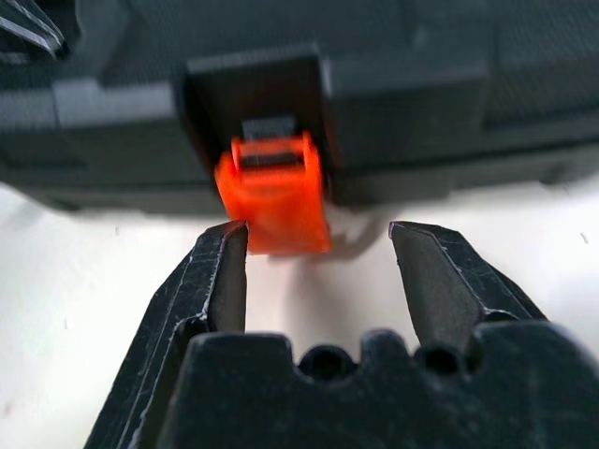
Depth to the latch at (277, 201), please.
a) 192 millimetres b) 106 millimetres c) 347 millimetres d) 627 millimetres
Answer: b
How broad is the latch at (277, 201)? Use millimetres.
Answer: 30 millimetres
